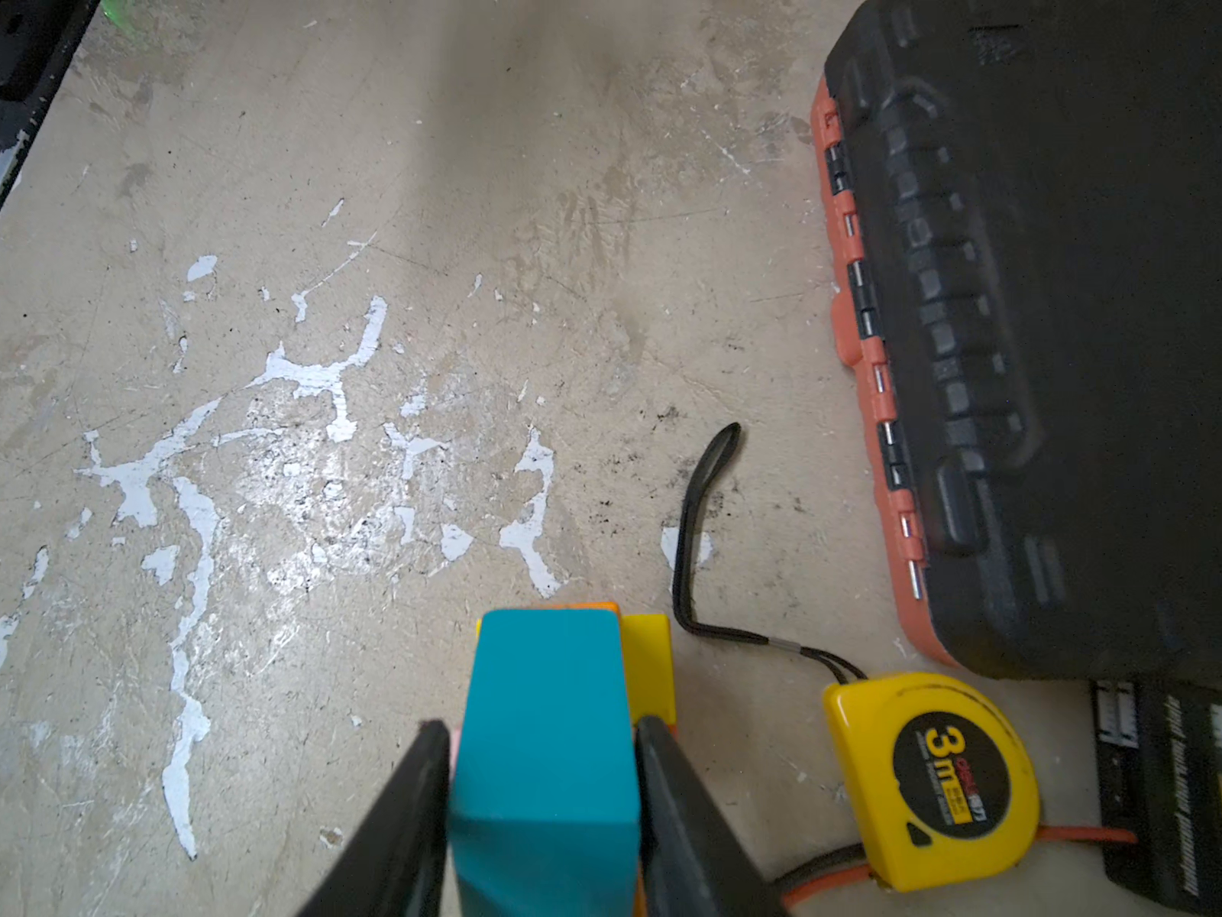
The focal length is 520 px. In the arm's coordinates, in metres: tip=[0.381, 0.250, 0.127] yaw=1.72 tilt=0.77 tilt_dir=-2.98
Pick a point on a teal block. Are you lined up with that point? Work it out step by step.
Teal block: pixel (542, 800)
Where the gripper would land if it went straight down: (533, 749)
Gap right in the image ≈ 0.001 m
Gap up in the image ≈ -0.004 m
Image right, in the arm's axes = (cos(yaw), sin(yaw)) = (cos(1.72), sin(1.72)) = (-0.149, 0.989)
Image up, in the arm's axes = (-sin(yaw), cos(yaw)) = (-0.989, -0.149)
Move = gap right × image right + gap up × image up = 0.001 × (-0.149, 0.989) + (-0.004) × (-0.989, -0.149) = (0.004, 0.002) m
Target = tip + move = (0.381, 0.250) + (0.004, 0.002) = (0.385, 0.252) m
Distance to move = √(0.004² + 0.002²) = 0.004 m
Lined up (within 0.02 m)? 0.004 < 0.02, so yes
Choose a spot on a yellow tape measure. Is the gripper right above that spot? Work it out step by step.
Yellow tape measure: pixel (934, 759)
Where the gripper would land if it went straight down: (533, 749)
Gap right in the image ≈ 0.131 m
Gap up in the image ≈ -0.020 m
Image right, in the arm's axes = (cos(yaw), sin(yaw)) = (cos(1.72), sin(1.72)) = (-0.149, 0.989)
Image up, in the arm's axes = (-sin(yaw), cos(yaw)) = (-0.989, -0.149)
Move = gap right × image right + gap up × image up = 0.131 × (-0.149, 0.989) + (-0.020) × (-0.989, -0.149) = (0.000, 0.133) m
Target = tip + move = (0.381, 0.250) + (0.000, 0.133) = (0.381, 0.383) m
Distance to move = √(0.000² + 0.133²) = 0.133 m
Lined up (within 0.02 m)? 0.133 ≥ 0.02, so no
